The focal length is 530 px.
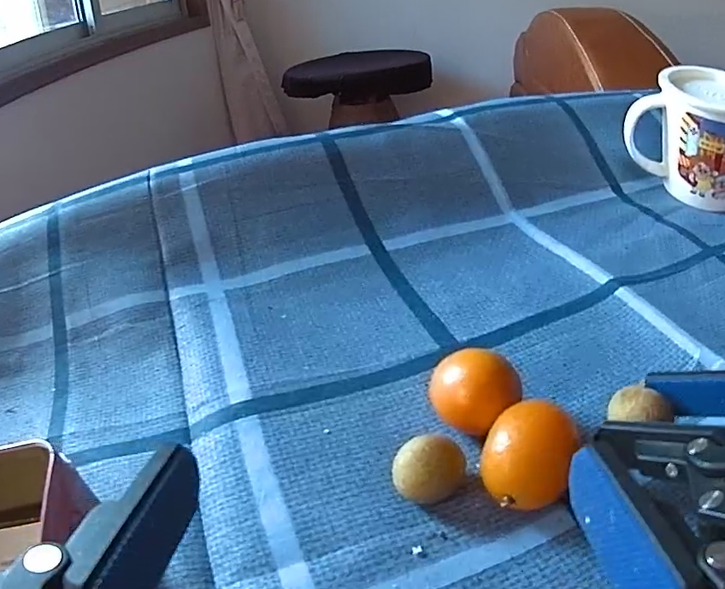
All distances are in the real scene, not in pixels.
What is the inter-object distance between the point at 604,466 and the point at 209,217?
0.292 metres

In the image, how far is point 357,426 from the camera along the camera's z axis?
21.8cm

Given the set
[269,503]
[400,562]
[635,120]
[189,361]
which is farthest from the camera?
[635,120]

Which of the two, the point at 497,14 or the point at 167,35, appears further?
the point at 497,14

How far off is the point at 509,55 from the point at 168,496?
2477 millimetres

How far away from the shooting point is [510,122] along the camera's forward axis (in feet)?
1.267

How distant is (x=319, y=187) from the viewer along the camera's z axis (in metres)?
0.350

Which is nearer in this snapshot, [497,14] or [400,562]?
[400,562]

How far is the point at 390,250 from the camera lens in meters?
0.328

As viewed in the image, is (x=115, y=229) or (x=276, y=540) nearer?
(x=276, y=540)

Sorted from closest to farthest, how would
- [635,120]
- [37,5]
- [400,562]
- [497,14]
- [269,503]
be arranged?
[400,562] < [269,503] < [635,120] < [37,5] < [497,14]

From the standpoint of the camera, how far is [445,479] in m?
0.175

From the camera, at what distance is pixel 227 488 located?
19.4 centimetres

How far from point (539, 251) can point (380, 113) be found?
1802mm

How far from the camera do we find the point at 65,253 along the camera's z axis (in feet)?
1.018

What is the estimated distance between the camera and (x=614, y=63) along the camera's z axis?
1086 mm

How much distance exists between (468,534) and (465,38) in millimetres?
2396

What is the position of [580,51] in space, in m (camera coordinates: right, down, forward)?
(0.545, -0.618, 1.136)

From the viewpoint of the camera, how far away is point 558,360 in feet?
0.778

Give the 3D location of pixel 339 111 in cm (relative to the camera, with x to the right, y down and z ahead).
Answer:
(-9.4, -72.9, 199.7)

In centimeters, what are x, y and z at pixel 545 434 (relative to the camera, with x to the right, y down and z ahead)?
(6.2, 4.7, 16.5)

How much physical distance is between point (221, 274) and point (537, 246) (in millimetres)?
200

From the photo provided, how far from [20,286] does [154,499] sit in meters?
0.277
